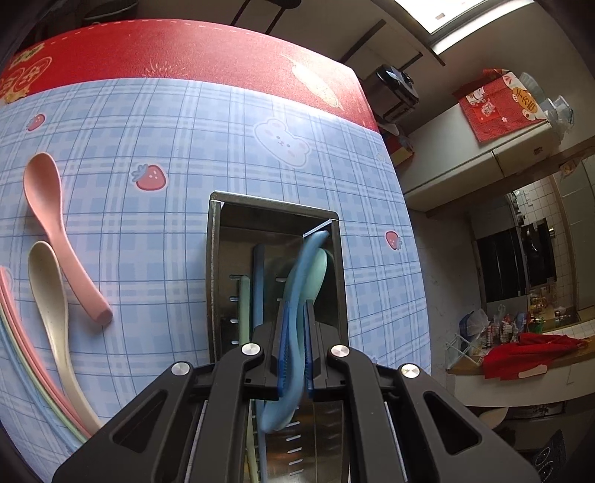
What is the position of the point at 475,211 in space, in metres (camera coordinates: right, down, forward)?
(2.489, -0.499, 2.419)

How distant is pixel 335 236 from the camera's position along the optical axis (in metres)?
0.169

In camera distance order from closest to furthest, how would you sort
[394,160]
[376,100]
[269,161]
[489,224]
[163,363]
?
[163,363] → [269,161] → [376,100] → [394,160] → [489,224]

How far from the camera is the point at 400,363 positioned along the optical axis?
228 millimetres

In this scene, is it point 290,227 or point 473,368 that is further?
point 473,368

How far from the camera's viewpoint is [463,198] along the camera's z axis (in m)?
1.497

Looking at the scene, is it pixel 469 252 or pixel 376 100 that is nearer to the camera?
pixel 376 100

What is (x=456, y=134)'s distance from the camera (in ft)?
3.558

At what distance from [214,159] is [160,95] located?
0.104 metres

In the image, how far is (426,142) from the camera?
1296mm

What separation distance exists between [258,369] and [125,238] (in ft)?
0.432

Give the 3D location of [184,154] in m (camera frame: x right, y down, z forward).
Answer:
(-0.095, -0.079, 0.167)

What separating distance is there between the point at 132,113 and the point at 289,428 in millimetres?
317

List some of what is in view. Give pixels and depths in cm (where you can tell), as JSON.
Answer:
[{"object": "steel tray", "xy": [213, 282], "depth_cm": 11.8}, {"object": "blue spoon", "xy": [298, 297], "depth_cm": 12.6}, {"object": "tablecloth", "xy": [186, 130], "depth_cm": 17.2}, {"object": "green spoon", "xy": [314, 275]}]

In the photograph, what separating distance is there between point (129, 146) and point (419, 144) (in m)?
1.716

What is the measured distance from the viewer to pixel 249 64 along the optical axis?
0.234 m

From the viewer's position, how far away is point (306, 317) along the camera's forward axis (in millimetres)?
107

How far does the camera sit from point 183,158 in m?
0.165
